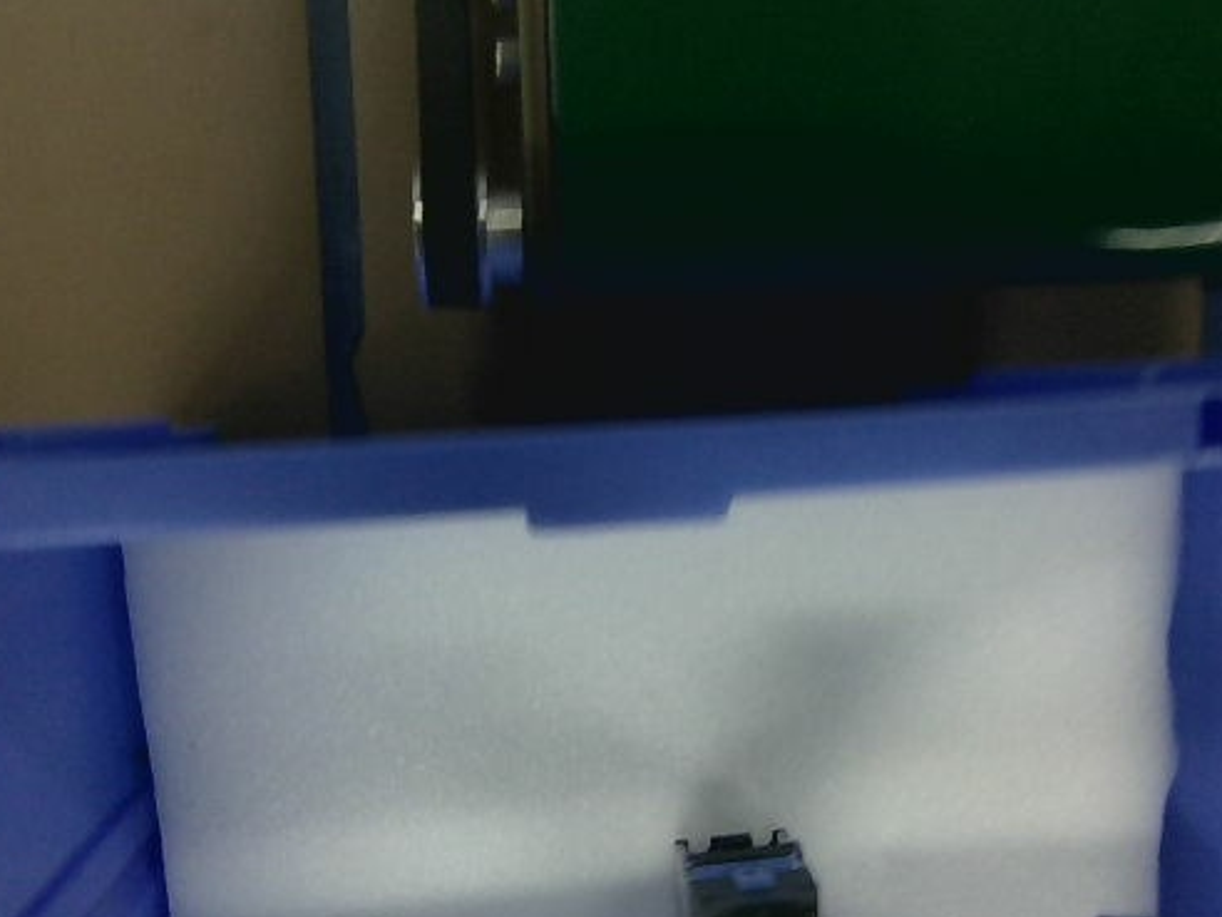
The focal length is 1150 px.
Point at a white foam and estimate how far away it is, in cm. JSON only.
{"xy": [448, 731], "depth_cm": 28.9}
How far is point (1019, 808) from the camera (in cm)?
29.6
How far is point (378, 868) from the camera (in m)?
0.291
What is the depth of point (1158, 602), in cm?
30.1
